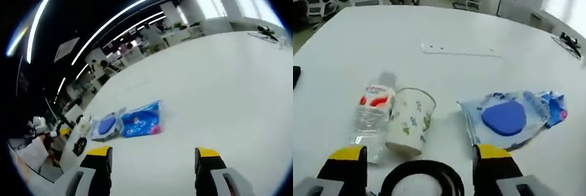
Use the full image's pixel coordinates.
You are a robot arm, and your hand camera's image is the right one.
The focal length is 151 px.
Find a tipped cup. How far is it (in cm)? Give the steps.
Position in the image: (412, 120)
Edge pixels: (389, 117), (428, 126)
Size in pixels = sqrt((428 - 389)^2 + (126 - 117)^2) = 40 px
Physical size ≈ 5.4 cm
Depth = focal length * physical size / size in pixels = 151 * 5.4 / 40 = 20.4 cm
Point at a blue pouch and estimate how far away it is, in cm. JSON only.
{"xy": [510, 118], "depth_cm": 25.5}
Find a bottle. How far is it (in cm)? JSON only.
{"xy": [373, 113], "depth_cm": 19.8}
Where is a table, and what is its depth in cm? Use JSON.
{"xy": [485, 25], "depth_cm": 73.6}
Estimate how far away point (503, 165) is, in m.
0.07
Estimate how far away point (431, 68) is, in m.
0.38
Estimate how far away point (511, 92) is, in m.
0.31
